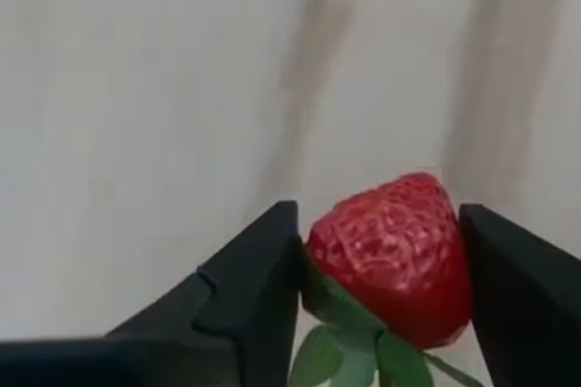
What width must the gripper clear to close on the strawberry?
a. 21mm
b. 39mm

a

